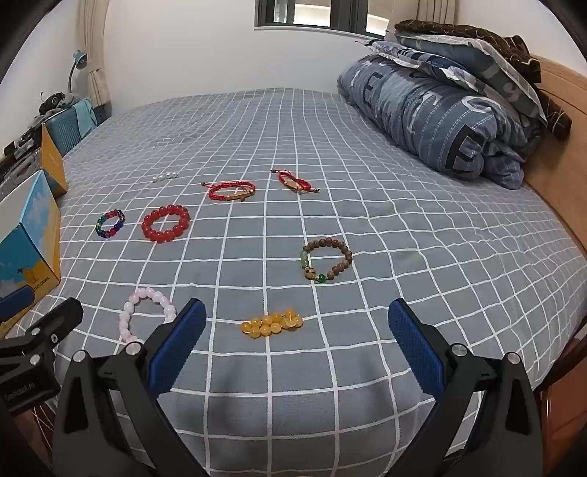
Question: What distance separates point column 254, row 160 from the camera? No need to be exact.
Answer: It's roughly 46 cm from the lens.

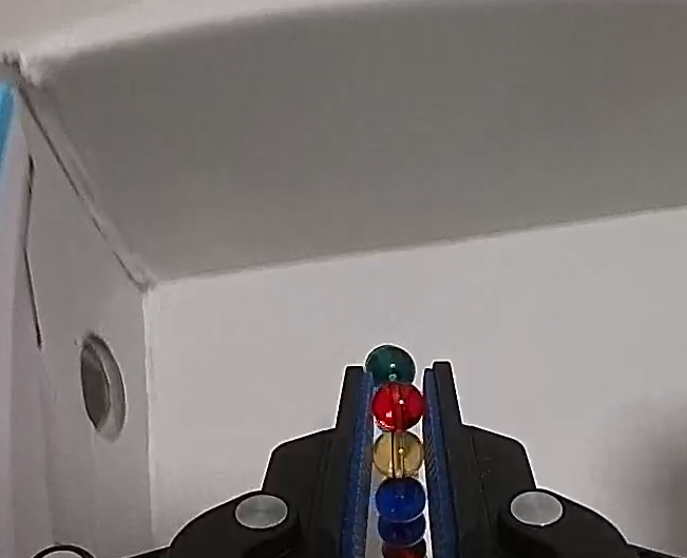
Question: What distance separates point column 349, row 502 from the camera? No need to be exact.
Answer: It's roughly 8 cm from the lens.

